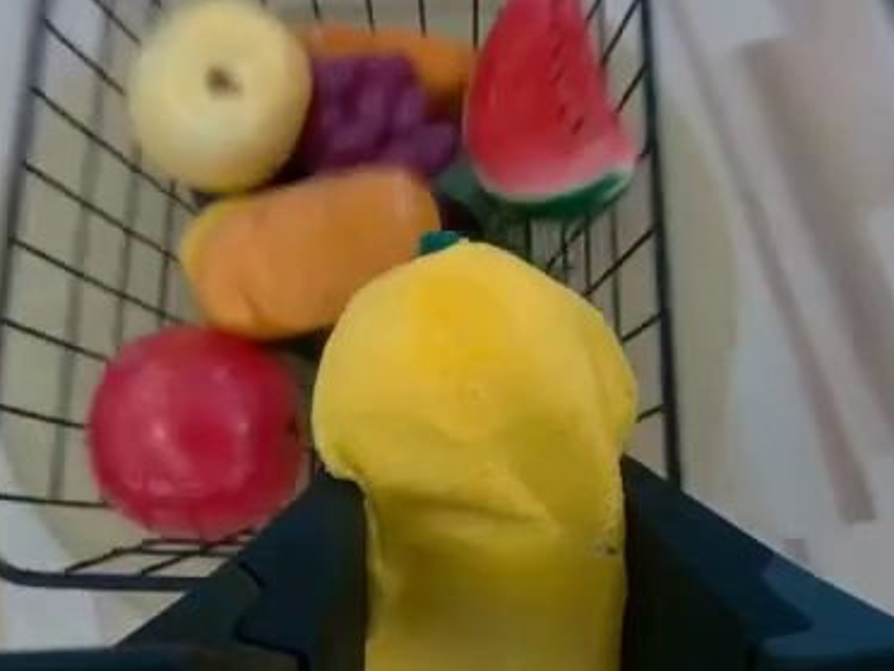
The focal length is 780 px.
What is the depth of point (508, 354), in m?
0.093
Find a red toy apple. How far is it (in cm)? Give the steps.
Pixel: (195, 426)
Edge pixels: (197, 328), (197, 537)
Span in pixels = 537 - 328 = 209 px
True span ≈ 7.7 cm
Depth = focal length × true span / span in pixels = 780 × 7.7 / 209 = 28.7 cm
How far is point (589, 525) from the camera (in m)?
0.089
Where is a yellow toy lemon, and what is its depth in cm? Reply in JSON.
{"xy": [481, 477], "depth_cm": 8.9}
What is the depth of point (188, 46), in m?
0.304
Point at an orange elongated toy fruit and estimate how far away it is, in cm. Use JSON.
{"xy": [308, 248], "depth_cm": 27.3}
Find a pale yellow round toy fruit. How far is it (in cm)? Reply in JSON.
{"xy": [219, 90], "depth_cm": 30.4}
